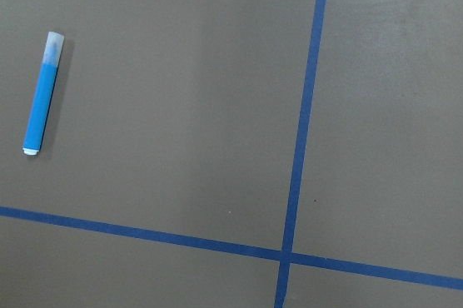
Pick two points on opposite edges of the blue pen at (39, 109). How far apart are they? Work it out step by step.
Physical span ≈ 13.2 cm
Edges: (30, 154), (56, 33)
Apparent span = √((56 - 30)² + (154 - 33)²) = 124 px
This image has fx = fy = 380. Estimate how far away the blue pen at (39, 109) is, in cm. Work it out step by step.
Depth = focal length · physical span / apparent span = 380 · 13.2 / 124 = 40.5 cm
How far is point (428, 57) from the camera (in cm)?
36.6
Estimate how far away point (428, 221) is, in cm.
35.5
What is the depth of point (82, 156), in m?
0.41
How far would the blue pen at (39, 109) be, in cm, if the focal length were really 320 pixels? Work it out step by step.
Depth = focal length · physical span / apparent span = 320 · 13.2 / 124 = 34.1 cm
